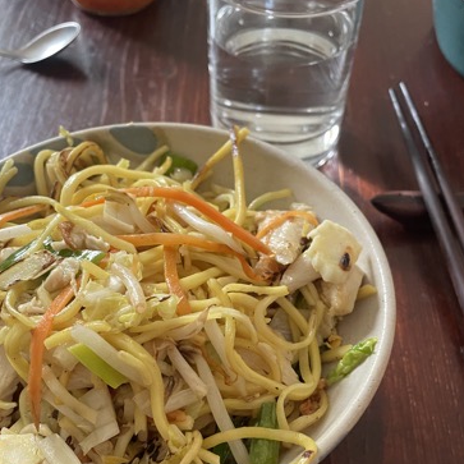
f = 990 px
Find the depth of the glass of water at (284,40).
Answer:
roughly 47.8cm
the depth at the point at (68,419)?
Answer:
roughly 34.7cm
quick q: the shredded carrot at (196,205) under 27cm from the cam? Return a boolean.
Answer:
false
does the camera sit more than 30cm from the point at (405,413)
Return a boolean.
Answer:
true
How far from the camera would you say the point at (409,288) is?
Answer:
roughly 43.3cm
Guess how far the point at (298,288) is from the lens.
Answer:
roughly 38.6cm
